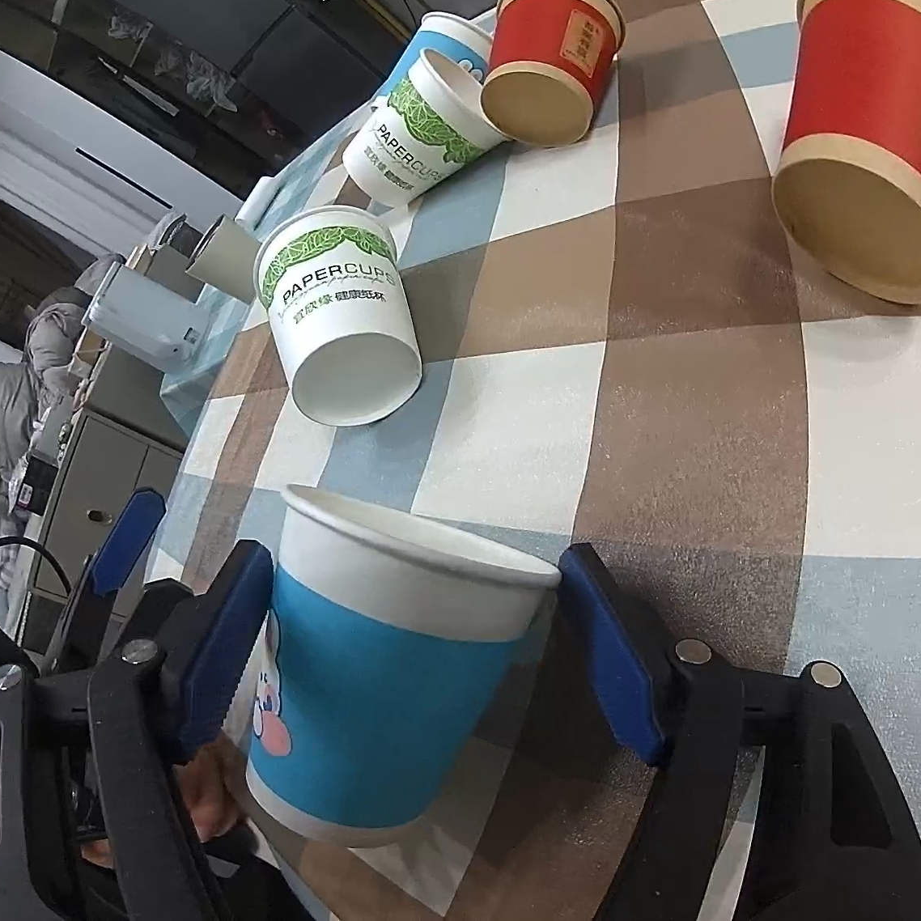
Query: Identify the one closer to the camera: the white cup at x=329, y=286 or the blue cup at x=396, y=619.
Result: blue cup
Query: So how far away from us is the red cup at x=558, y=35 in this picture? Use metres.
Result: 0.169
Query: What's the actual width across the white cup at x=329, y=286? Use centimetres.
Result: 5.5
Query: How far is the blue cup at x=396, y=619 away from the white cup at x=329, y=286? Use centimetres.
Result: 13.6
